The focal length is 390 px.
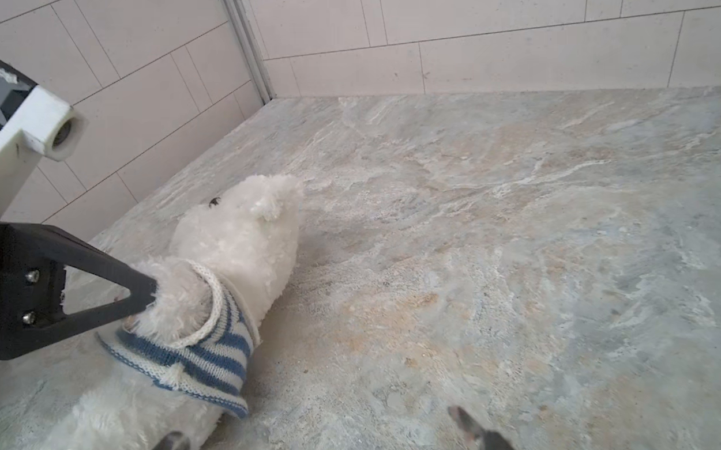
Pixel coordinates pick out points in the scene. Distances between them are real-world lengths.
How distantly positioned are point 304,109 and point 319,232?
390mm

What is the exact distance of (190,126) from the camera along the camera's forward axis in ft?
2.59

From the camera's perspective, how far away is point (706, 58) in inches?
19.58

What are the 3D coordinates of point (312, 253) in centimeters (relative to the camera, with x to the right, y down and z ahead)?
(-5.7, 3.1, 43.7)

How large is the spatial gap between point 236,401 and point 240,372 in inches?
0.69

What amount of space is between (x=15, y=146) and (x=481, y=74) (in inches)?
24.04

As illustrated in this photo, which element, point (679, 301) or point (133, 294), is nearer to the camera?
point (133, 294)

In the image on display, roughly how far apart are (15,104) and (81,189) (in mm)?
545

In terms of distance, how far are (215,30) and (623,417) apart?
875mm

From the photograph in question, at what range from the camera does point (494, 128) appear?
1.763 ft

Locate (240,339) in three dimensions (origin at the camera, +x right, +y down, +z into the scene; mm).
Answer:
(-85, 76, 266)

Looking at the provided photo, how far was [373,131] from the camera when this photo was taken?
0.62m

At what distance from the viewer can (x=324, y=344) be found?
0.34 metres

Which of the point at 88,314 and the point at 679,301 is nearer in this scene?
the point at 88,314

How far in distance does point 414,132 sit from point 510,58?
17.9cm

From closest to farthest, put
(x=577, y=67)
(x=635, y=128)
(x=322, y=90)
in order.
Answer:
1. (x=635, y=128)
2. (x=577, y=67)
3. (x=322, y=90)

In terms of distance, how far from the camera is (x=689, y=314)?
0.29 meters

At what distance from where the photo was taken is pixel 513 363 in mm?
291

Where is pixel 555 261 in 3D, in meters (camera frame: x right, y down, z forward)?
(0.165, 0.031, 0.350)

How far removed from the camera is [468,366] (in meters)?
0.30

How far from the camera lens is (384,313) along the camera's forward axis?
351 millimetres

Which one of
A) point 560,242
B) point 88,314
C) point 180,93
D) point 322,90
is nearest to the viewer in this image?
point 88,314

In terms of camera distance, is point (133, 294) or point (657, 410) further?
point (657, 410)
